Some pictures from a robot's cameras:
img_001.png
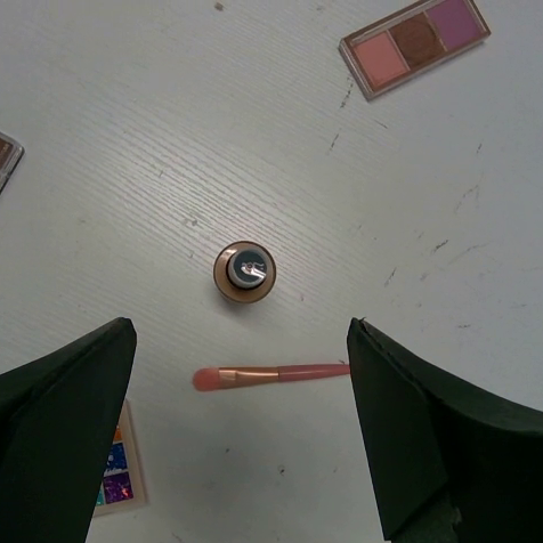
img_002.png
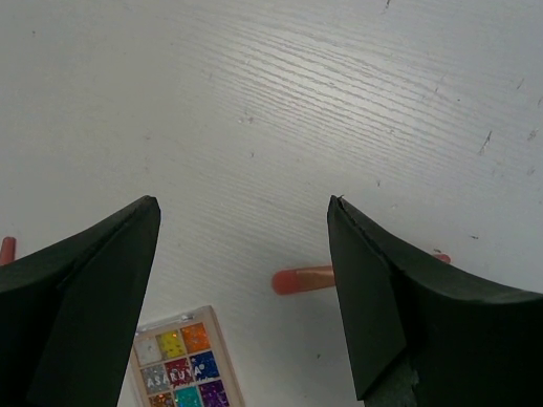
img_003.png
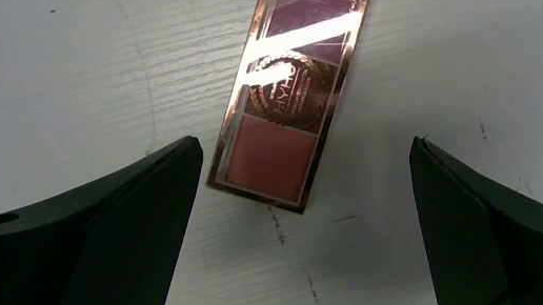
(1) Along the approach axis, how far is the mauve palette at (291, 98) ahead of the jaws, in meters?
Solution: 0.04
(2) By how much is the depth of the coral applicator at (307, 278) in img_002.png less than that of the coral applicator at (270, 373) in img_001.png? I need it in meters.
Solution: 0.05
